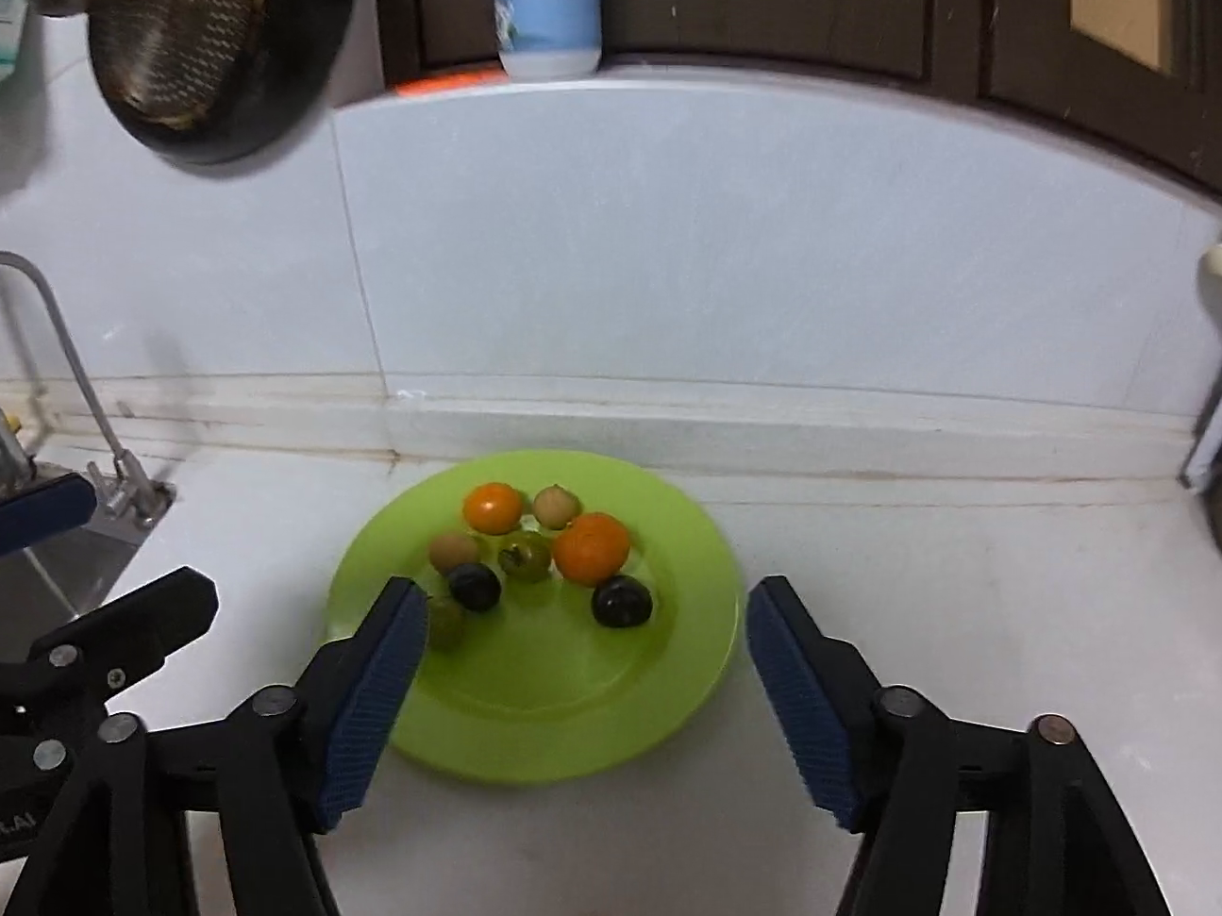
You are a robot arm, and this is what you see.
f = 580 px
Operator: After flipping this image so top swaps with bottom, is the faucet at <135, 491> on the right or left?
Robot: left
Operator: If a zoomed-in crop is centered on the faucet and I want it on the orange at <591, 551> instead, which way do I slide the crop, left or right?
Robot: right
